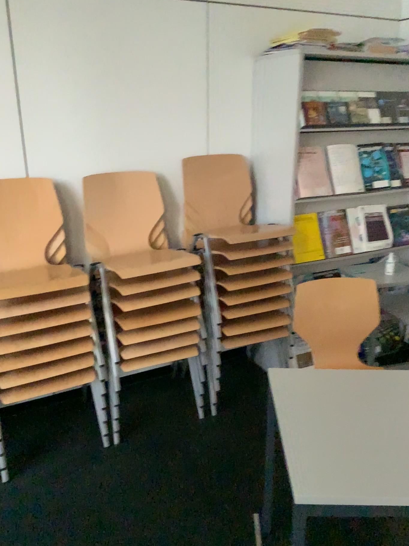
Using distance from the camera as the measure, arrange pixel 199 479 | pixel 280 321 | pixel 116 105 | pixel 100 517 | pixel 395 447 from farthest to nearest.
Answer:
pixel 280 321
pixel 116 105
pixel 199 479
pixel 100 517
pixel 395 447

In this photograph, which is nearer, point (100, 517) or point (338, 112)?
point (100, 517)

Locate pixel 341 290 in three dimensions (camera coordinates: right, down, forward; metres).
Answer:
(0.67, 0.08, 2.35)

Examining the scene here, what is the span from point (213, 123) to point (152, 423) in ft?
5.56

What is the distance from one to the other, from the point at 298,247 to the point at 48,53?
63.9 inches

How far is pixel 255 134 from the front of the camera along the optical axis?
9.00 ft

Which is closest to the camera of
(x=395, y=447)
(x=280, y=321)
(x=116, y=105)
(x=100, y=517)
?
(x=395, y=447)

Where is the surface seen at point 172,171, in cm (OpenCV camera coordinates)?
(-18, -57, 269)

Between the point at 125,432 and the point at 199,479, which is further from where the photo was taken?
the point at 125,432

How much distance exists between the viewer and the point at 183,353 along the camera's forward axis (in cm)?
238

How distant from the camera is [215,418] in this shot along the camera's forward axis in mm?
2616

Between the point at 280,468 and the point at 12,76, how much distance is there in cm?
213

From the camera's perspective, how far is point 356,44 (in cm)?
271

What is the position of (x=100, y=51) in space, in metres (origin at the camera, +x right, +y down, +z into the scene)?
(-0.51, -1.08, 2.32)

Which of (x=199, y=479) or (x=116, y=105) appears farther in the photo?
(x=116, y=105)

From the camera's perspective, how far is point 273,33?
2.71m

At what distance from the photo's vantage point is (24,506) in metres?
2.04

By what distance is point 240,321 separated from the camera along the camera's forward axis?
99.9 inches

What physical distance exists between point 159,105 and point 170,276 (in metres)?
0.96

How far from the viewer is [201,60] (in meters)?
2.58

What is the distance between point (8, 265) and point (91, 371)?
64 centimetres

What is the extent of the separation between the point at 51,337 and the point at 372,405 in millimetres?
1348

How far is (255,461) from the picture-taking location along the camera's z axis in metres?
2.28
